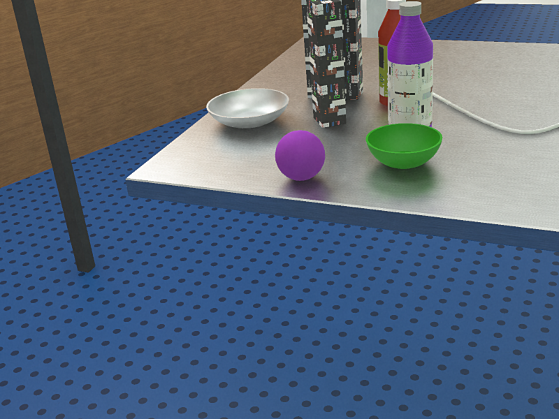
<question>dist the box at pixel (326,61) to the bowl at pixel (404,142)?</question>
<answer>about 6.8 inches</answer>
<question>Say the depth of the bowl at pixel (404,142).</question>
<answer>about 41.9 inches</answer>
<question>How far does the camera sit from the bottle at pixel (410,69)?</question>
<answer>about 41.5 inches</answer>
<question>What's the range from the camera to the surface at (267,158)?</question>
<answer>about 42.8 inches</answer>
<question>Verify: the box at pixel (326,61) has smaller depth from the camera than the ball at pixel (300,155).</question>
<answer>nope</answer>
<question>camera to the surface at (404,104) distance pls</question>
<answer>about 42.5 inches</answer>
